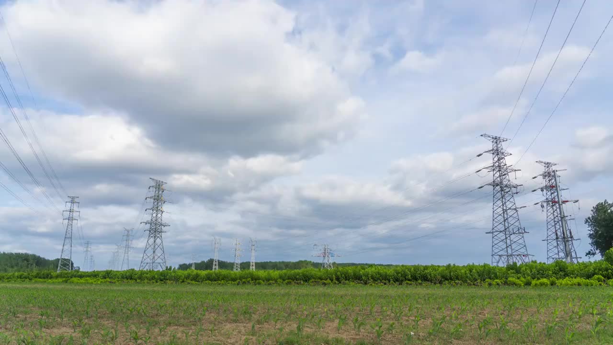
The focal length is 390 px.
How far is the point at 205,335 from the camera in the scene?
9391 mm

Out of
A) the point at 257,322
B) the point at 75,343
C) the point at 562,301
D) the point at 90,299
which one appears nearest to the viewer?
the point at 75,343

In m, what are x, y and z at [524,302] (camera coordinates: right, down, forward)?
(7.81, 4.66, 13.88)

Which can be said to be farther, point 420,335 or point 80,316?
point 80,316

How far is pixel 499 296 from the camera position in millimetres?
16281

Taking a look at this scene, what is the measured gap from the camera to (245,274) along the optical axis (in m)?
32.5

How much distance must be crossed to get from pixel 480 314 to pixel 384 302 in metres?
3.54

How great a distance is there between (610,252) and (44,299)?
1211 inches

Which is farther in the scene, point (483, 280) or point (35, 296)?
point (483, 280)

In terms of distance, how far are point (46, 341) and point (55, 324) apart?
2.64m

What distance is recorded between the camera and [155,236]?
50.1 meters

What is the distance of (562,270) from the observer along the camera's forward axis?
24000 millimetres

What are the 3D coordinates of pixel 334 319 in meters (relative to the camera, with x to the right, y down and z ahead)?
(0.79, 4.22, 11.10)

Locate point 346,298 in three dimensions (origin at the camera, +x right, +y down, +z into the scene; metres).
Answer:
(1.67, 5.28, 16.20)

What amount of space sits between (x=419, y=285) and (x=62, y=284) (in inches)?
1284

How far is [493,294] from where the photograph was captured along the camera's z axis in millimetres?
17266

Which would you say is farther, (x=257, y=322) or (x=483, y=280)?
(x=483, y=280)

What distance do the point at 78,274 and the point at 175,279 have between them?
47.6 ft

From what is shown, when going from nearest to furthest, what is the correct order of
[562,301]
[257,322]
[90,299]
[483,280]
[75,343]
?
[75,343] → [257,322] → [562,301] → [90,299] → [483,280]

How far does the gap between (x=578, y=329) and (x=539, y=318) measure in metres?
1.29

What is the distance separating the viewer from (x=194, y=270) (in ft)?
117

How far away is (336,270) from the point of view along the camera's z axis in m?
29.1

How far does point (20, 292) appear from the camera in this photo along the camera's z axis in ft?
76.2
